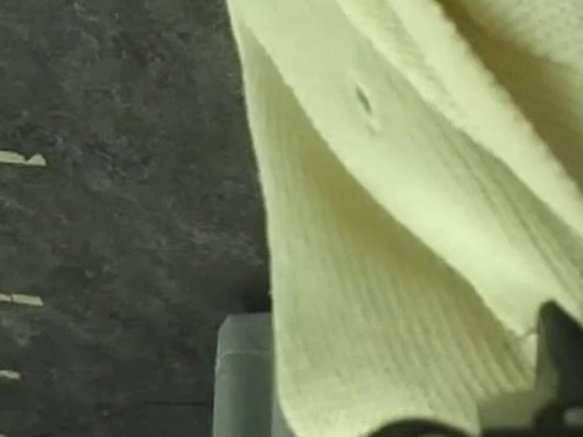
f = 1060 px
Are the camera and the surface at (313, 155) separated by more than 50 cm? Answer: No.
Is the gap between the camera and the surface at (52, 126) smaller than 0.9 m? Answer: No.
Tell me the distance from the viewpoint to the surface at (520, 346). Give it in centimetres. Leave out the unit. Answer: 17.1
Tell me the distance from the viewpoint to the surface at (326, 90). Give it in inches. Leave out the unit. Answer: 7.7
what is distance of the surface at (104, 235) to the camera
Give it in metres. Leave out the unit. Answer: 2.018
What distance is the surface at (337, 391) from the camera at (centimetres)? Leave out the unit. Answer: 19.0
